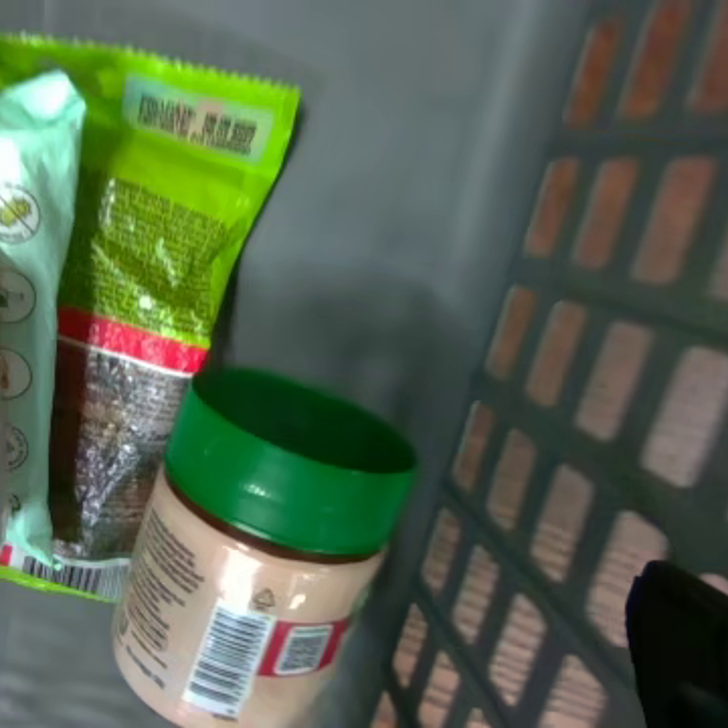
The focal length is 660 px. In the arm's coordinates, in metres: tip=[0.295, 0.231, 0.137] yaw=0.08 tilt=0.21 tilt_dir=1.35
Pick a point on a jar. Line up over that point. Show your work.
Jar: pixel (284, 484)
Going straight down, the gripper lands at: (283, 443)
Error right in the picture ≈ 0.000 m
Error up in the picture ≈ -0.008 m
Picture right, in the arm's axes = (cos(yaw), sin(yaw)) = (cos(0.08), sin(0.08)) = (0.997, 0.080)
Picture up, in the arm's axes = (-sin(yaw), cos(yaw)) = (-0.080, 0.997)
Move = error right × picture right + error up × picture up = 0.000 × (0.997, 0.080) + (-0.008) × (-0.080, 0.997) = (0.001, -0.008) m
Target = tip + move = (0.295, 0.231) + (0.001, -0.008) = (0.296, 0.223) m
Length of the move = √(0.001² + (-0.008)²) = 0.008 m
Lined up before moving (within 0.02 m)? 0.008 < 0.02, so yes
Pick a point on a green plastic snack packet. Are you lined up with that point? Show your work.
Green plastic snack packet: pixel (189, 130)
Going straight down, the gripper lands at: (283, 443)
Error right in the picture ≈ -0.025 m
Error up in the picture ≈ 0.074 m
Picture right, in the arm's axes = (cos(yaw), sin(yaw)) = (cos(0.08), sin(0.08)) = (0.997, 0.080)
Picture up, in the arm's axes = (-sin(yaw), cos(yaw)) = (-0.080, 0.997)
Move = error right × picture right + error up × picture up = -0.025 × (0.997, 0.080) + 0.074 × (-0.080, 0.997) = (-0.031, 0.072) m
Target = tip + move = (0.295, 0.231) + (-0.031, 0.072) = (0.264, 0.303) m
Length of the move = √((-0.031)² + 0.072²) = 0.078 m
Lined up (within 0.02 m)? 0.078 ≥ 0.02, so no
